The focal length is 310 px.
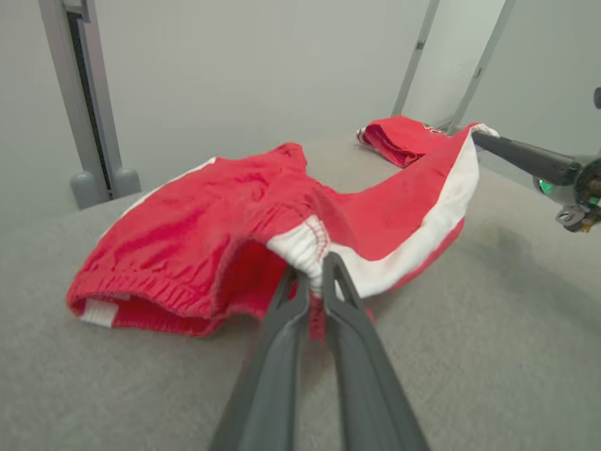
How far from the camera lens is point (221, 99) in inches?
25.91

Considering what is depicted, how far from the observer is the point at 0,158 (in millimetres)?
453

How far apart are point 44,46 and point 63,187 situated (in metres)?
0.215

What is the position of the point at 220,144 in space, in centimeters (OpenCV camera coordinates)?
(-17.8, -18.1, 71.0)

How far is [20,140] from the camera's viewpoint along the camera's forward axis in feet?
1.508

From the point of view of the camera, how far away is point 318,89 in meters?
0.819

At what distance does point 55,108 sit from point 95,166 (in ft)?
0.342

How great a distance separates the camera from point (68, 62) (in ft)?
1.467

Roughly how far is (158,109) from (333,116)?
1.694 ft

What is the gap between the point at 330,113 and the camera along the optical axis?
0.915 m

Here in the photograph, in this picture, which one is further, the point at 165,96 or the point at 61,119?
the point at 165,96

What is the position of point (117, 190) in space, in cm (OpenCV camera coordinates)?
(-33.8, -6.5, 58.9)

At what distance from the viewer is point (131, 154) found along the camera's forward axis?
1.893 ft

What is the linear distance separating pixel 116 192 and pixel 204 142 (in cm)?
19.9

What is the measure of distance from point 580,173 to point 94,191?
673mm

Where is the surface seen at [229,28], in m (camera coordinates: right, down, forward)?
(-0.133, -0.370, 0.596)

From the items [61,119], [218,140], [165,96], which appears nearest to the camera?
[61,119]

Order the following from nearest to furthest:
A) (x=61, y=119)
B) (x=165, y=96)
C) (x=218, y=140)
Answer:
(x=61, y=119) < (x=165, y=96) < (x=218, y=140)

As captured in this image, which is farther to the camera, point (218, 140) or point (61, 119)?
point (218, 140)

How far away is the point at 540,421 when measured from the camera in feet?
0.524

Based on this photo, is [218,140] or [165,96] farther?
[218,140]

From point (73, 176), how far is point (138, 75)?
0.200 m

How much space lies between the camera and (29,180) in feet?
1.612
